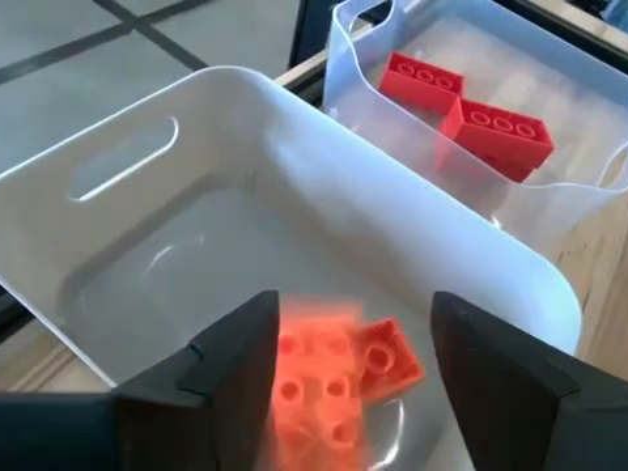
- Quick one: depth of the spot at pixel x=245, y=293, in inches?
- Around 8.8 in.
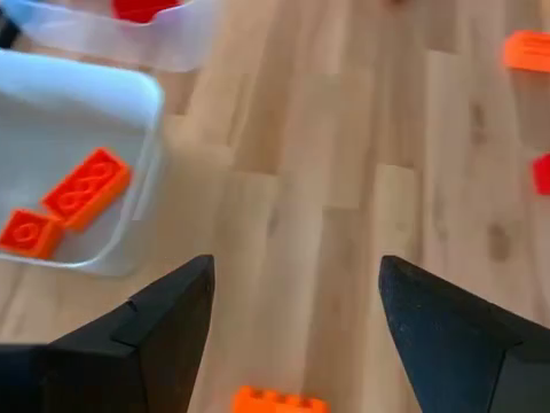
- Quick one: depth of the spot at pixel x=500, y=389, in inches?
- Around 2.5 in.
